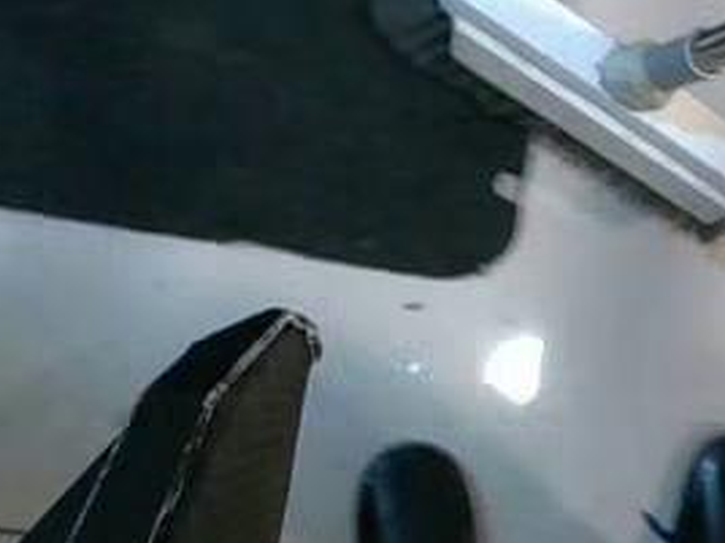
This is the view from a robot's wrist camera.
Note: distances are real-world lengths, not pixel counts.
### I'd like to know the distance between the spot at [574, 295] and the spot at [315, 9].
roughly 23.6 cm

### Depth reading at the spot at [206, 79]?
roughly 66.9 cm

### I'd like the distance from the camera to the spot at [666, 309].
roughly 69.2 cm

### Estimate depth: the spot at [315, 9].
roughly 66.8 cm

